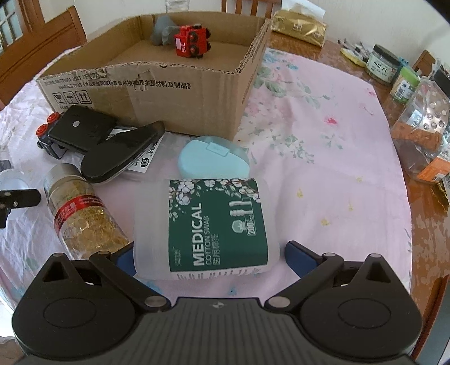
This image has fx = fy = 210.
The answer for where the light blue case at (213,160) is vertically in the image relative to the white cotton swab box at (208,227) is up.
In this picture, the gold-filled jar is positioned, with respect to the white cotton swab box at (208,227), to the left.
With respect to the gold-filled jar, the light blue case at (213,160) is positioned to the right in the frame.
